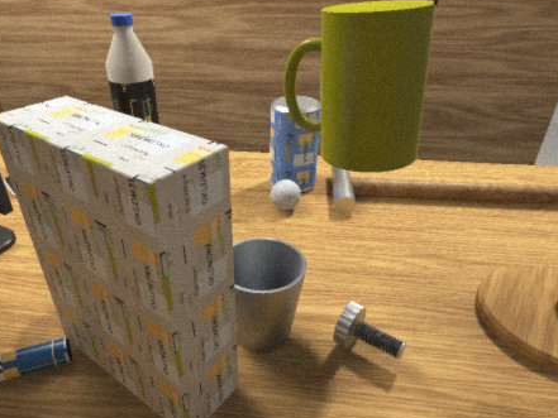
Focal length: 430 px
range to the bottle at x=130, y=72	24.2 in
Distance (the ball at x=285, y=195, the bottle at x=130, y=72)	11.5 in
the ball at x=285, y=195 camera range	21.5 in
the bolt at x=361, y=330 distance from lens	14.2 in
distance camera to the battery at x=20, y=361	12.9 in
